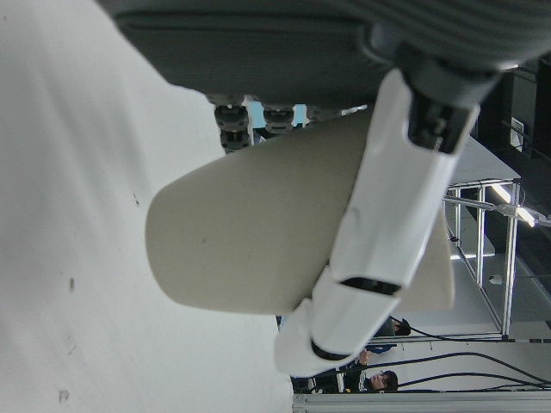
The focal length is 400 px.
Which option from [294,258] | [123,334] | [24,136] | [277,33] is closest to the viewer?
[277,33]

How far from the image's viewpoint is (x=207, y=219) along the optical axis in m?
0.123

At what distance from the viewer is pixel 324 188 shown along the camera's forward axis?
109 millimetres

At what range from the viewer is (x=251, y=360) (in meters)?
0.553

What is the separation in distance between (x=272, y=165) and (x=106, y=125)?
7.90 inches

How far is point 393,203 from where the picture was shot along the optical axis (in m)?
0.078

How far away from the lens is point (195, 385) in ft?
1.230

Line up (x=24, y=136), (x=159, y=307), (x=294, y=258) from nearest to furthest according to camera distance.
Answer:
(x=294, y=258)
(x=24, y=136)
(x=159, y=307)

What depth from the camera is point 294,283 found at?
0.113 m

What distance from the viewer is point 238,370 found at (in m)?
0.493

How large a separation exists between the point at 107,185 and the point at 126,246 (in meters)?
0.046

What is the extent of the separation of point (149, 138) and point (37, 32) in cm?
12.2

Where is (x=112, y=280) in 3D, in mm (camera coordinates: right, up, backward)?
(-110, -51, -265)

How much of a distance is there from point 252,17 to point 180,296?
0.094m

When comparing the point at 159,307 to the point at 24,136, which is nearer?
the point at 24,136

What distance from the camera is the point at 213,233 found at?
0.398 feet

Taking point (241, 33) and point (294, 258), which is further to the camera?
point (294, 258)

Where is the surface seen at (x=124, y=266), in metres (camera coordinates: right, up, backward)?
(-0.107, -0.043, -0.280)

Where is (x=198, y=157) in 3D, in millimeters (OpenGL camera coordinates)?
(-86, 52, -435)

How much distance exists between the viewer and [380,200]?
7.9 centimetres

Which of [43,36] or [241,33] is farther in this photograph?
[43,36]

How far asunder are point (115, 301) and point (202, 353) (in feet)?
0.519

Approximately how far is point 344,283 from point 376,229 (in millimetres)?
17
